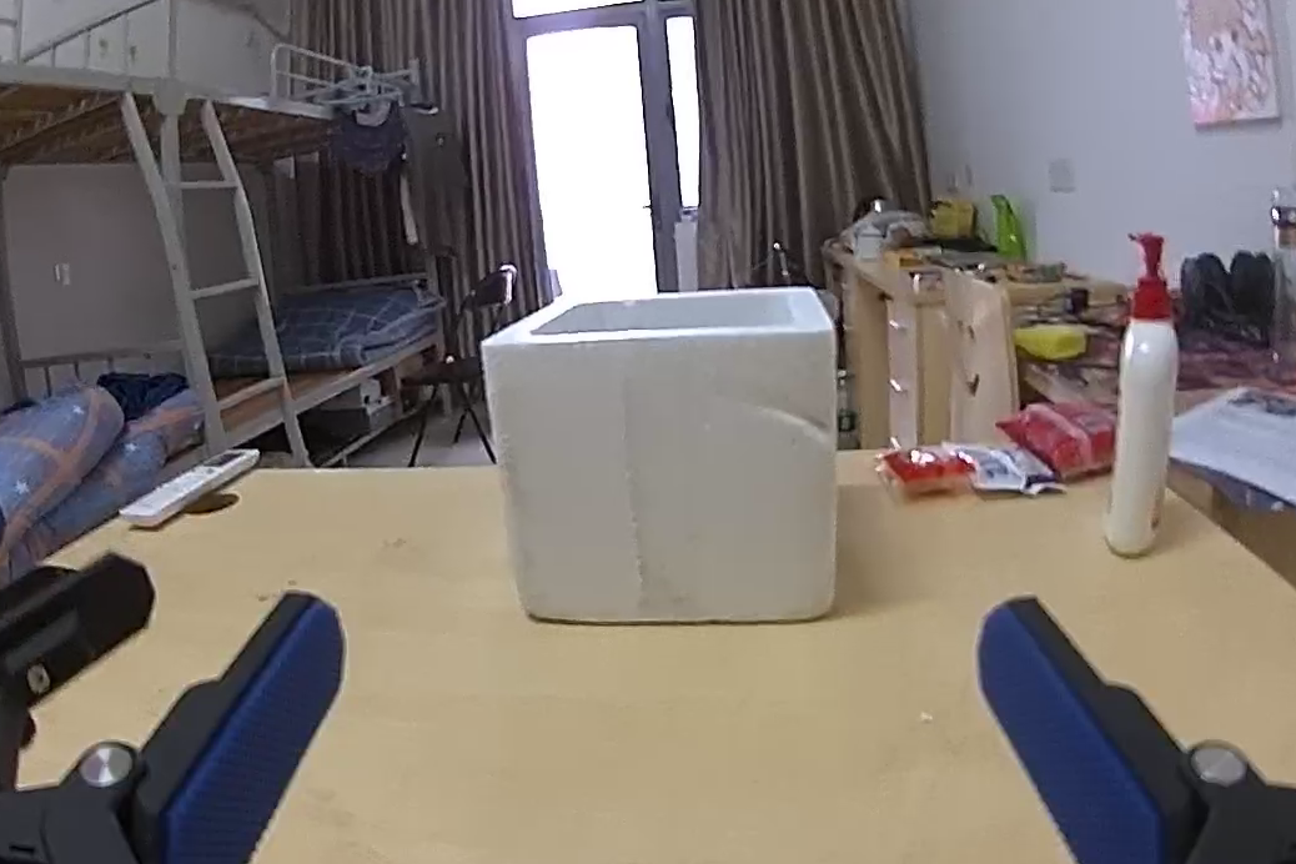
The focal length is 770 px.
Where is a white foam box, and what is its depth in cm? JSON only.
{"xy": [669, 456], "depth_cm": 37.7}
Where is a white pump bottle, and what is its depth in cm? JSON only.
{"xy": [1143, 450], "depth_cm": 39.2}
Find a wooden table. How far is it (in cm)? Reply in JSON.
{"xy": [694, 807], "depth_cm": 26.4}
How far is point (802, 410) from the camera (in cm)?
36.6
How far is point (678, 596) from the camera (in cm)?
39.7
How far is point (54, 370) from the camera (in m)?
2.032
